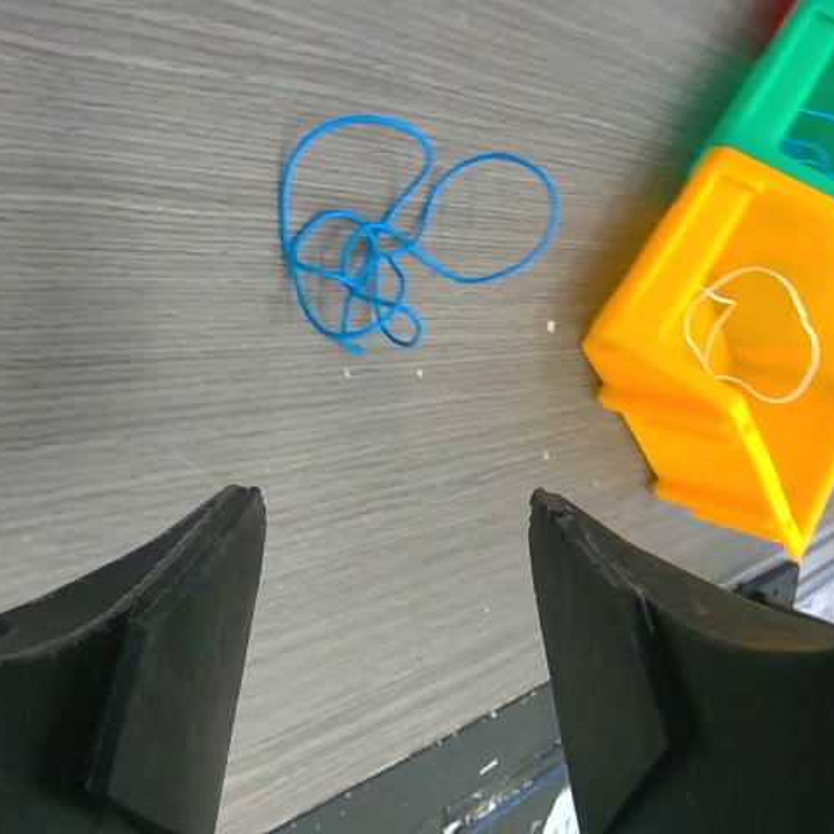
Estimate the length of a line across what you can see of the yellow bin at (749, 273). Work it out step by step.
True span ≈ 17.2 cm
Edge pixels: (668, 500), (817, 191)
Span in the image = √((817 - 668)² + (500 - 191)²) = 343 px
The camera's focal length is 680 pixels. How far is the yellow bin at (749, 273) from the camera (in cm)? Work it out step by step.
Distance from the camera = focal length · true span / span in the image = 680 · 17.2 / 343 = 34.1 cm
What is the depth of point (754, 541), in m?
0.524
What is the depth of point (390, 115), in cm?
23.2
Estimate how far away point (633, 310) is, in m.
0.290
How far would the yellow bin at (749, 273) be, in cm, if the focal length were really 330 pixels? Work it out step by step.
Distance from the camera = focal length · true span / span in the image = 330 · 17.2 / 343 = 16.5 cm
